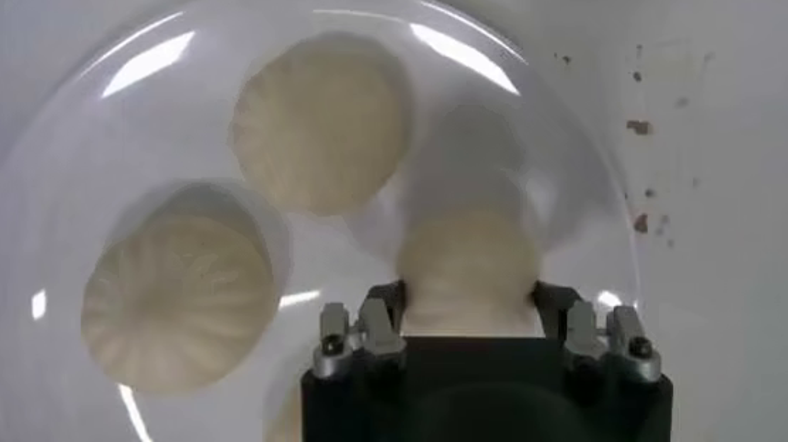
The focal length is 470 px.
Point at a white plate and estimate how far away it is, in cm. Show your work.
Position in the image: (124, 140)
Edge pixels: (194, 1), (315, 333)
Span in the image = √((315 - 194)² + (333 - 1)²) = 353 px
Actual span ≈ 17.2 cm
Depth = focal length · actual span / span in the image = 470 · 17.2 / 353 = 22.9 cm
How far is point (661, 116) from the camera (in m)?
0.27
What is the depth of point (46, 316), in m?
0.22
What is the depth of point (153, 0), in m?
0.24
